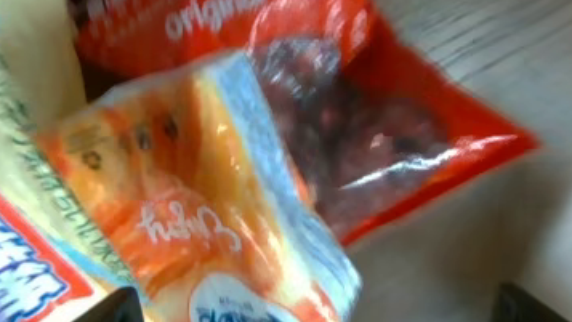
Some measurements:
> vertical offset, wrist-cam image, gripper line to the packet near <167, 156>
up: 1.8 cm
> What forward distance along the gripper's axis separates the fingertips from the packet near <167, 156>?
2.8 cm
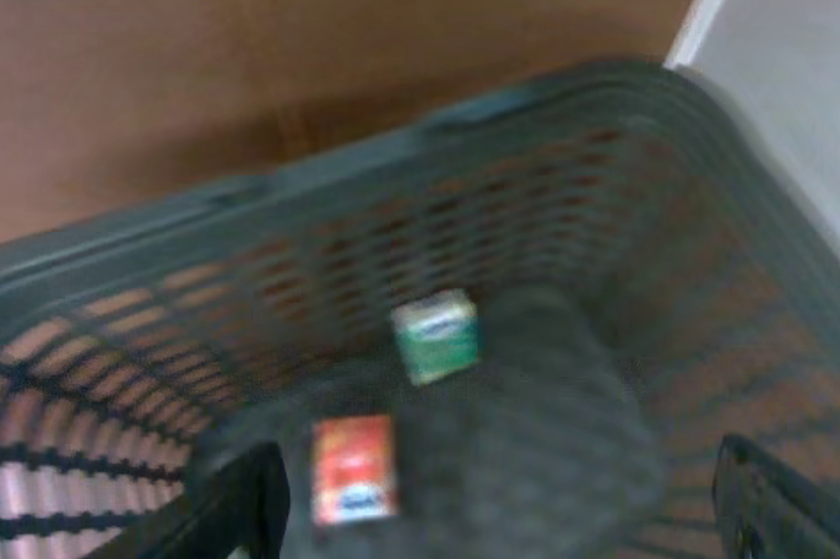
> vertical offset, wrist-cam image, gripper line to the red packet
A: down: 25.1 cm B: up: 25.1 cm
A
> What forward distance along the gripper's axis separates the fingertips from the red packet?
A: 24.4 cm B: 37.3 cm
A
